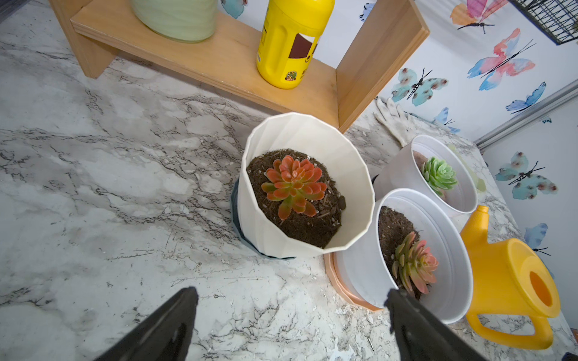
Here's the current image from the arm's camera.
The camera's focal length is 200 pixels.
How big is the gap between the gripper tips and the succulent at [296, 176]? Measure in cm. 12.0
